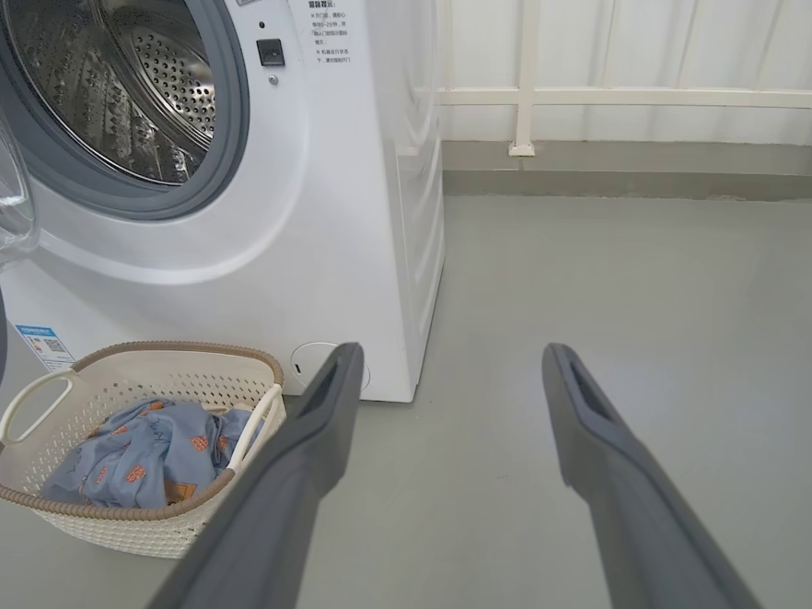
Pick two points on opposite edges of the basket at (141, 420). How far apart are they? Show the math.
Physical span: about 22.7 cm
Opposite edges: (80, 538), (183, 342)
Span in pixels = sqrt((183 - 80)^2 + (538 - 342)^2) = 221 px
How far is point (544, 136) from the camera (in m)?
1.308
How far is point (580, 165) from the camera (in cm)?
119.1
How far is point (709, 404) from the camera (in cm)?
60.3
